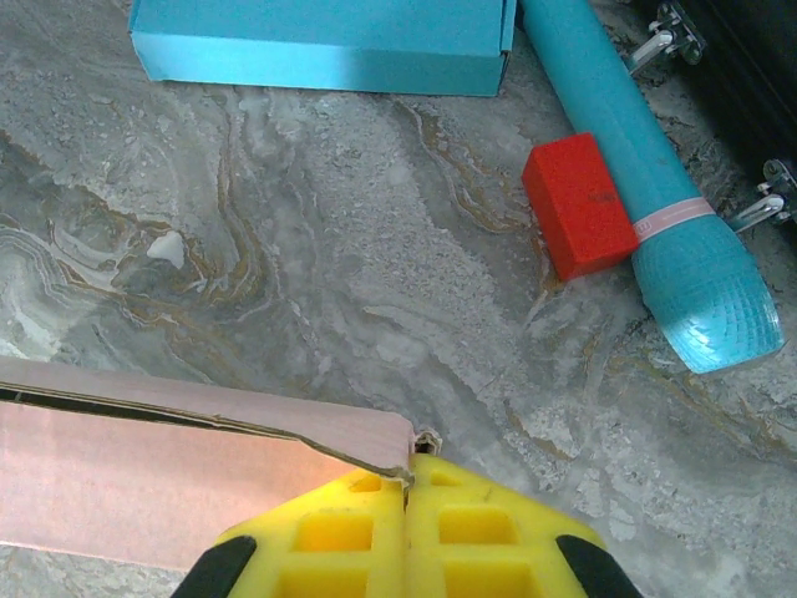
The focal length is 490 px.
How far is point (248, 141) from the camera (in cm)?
26.7
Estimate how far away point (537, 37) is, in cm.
25.3
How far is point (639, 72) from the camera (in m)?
0.264
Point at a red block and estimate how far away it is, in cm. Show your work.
Location: (588, 231)
Endpoints: (553, 142), (602, 268)
Apparent size = sqrt((602 - 553)**2 + (268 - 142)**2) = 135 px
Physical size ~ 6.3 cm
Depth = focal length * physical size / apparent size = 490 * 6.3 / 135 = 22.9 cm
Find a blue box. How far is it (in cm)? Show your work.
Location: (396, 46)
Endpoints: (135, 47), (509, 47)
Apparent size = 509 - 135 = 374 px
Physical size ~ 19.6 cm
Depth = focal length * physical size / apparent size = 490 * 19.6 / 374 = 25.7 cm
